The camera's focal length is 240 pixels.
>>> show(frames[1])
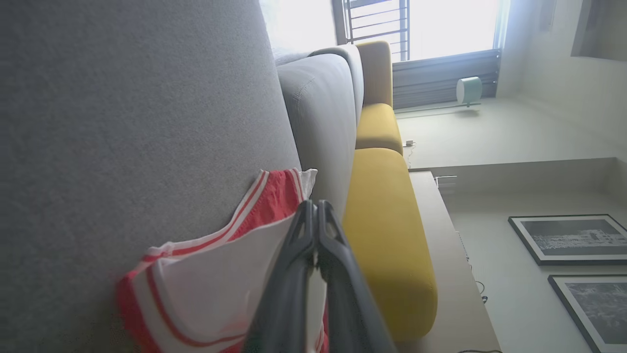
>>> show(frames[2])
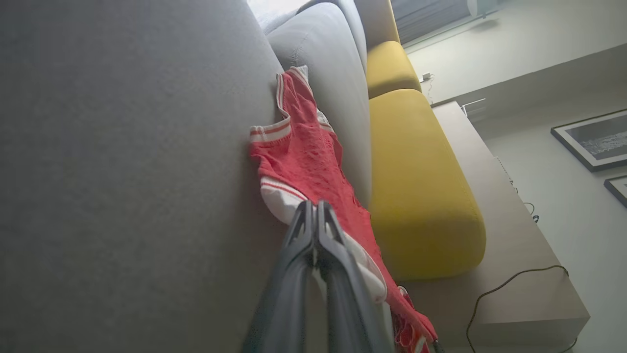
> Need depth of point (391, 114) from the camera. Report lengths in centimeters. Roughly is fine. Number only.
132
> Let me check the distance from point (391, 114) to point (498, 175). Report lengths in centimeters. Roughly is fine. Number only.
60
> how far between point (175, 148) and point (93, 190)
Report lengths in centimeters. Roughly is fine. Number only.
5
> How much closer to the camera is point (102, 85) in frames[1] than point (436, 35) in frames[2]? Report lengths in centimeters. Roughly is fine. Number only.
275
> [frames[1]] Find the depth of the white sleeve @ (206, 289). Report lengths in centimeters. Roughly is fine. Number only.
13
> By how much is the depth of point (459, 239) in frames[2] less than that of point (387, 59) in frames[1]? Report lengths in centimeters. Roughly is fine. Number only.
178
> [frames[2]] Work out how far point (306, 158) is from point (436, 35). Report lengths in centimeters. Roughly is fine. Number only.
353
